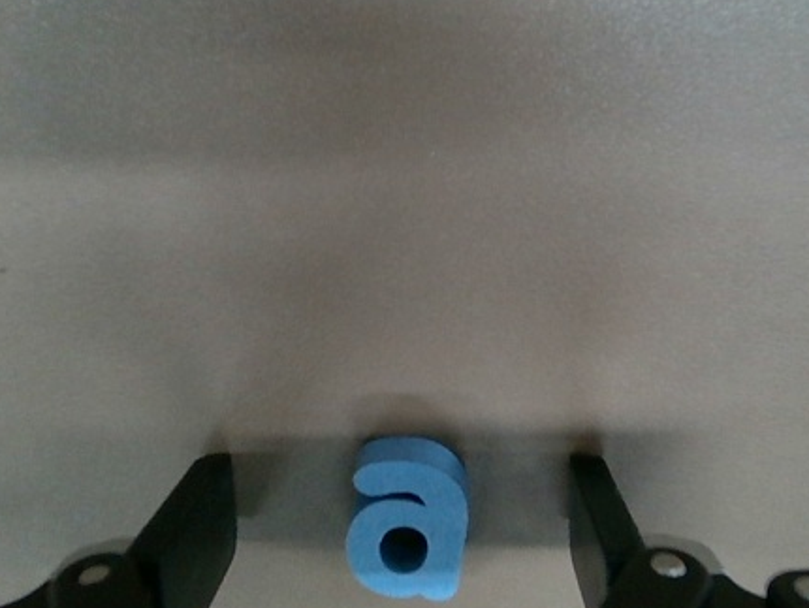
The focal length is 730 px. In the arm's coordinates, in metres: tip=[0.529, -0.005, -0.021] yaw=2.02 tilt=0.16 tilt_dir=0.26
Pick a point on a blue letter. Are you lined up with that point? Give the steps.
Blue letter: pixel (407, 539)
Going straight down, the gripper lands at: (398, 482)
Gap right in the picture ≈ 0.004 m
Gap up in the picture ≈ -0.004 m
Picture right, in the arm's axes = (cos(yaw), sin(yaw)) = (cos(2.02), sin(2.02)) = (-0.434, 0.901)
Picture up, in the arm's axes = (-sin(yaw), cos(yaw)) = (-0.901, -0.434)
Move = gap right × picture right + gap up × picture up = 0.004 × (-0.434, 0.901) + (-0.004) × (-0.901, -0.434) = (0.002, 0.005) m
New position = tip + move = (0.529, -0.005) + (0.002, 0.005) = (0.531, 0.000) m
Distance to move = √(0.002² + 0.005²) = 0.005 m
Lined up (within 0.02 m)? 0.005 < 0.02, so yes
